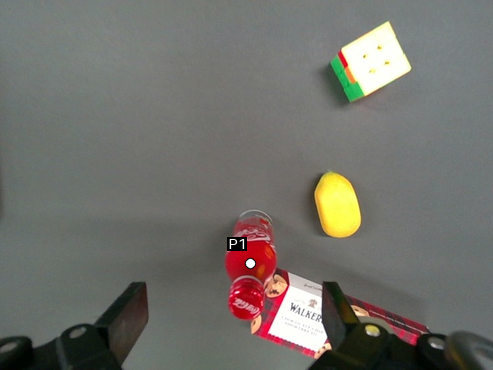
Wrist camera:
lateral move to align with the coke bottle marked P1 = 0.01 metres right.
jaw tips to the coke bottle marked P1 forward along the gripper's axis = 0.11 metres.
